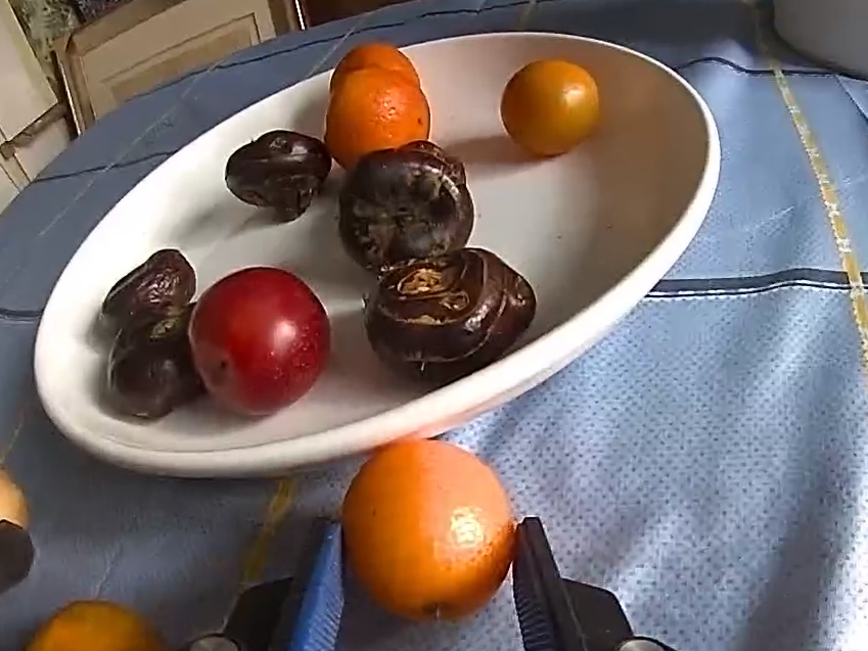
[request] will need to grip the orange fruit at (428, 531), how wide is it
[reply] 3.3 cm
[request] Depth check: which is nearer the camera, the white plate or the small orange at (372, 52)?
[reply] The white plate
[request] How far away from the viewer does the orange fruit at (428, 531) sit?
[reply] 11.1 cm
